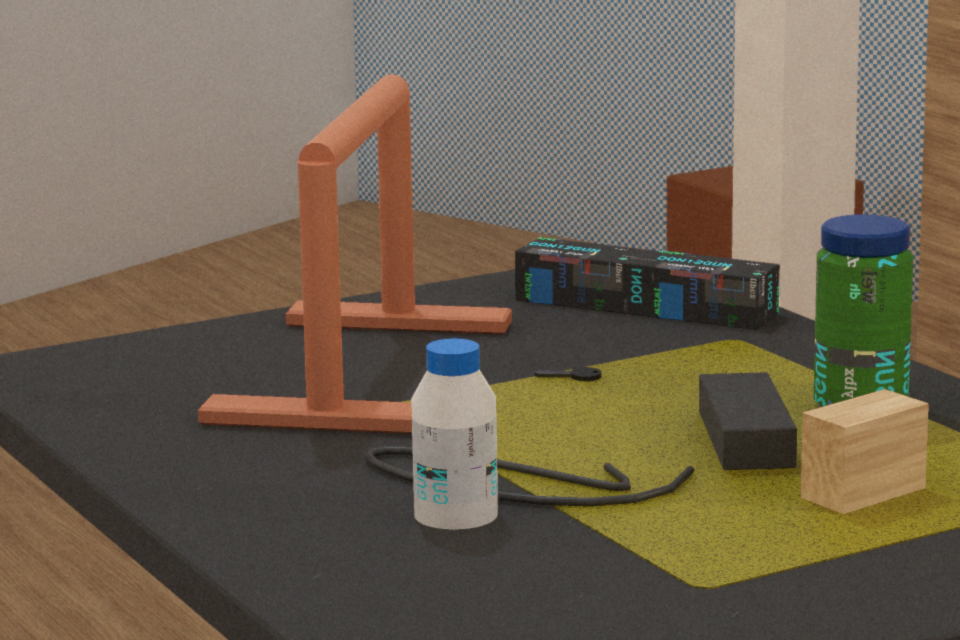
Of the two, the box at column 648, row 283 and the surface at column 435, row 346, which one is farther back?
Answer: the box at column 648, row 283
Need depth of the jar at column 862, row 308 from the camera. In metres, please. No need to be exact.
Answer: 1.6 metres
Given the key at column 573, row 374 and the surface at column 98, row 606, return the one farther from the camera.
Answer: the surface at column 98, row 606
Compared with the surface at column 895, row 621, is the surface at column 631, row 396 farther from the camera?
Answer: yes
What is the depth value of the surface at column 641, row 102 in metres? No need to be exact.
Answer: 5.5 metres
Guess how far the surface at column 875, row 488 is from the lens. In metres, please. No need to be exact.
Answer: 1.5 metres
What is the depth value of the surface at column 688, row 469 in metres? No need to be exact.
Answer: 1.5 metres
